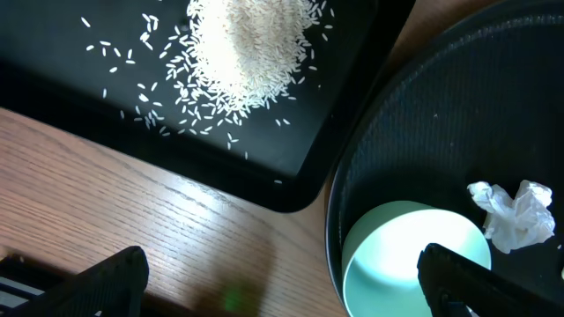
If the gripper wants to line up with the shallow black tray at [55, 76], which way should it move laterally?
left
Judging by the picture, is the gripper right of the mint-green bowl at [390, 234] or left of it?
left
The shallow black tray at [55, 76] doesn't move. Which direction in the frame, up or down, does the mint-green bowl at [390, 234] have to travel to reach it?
up
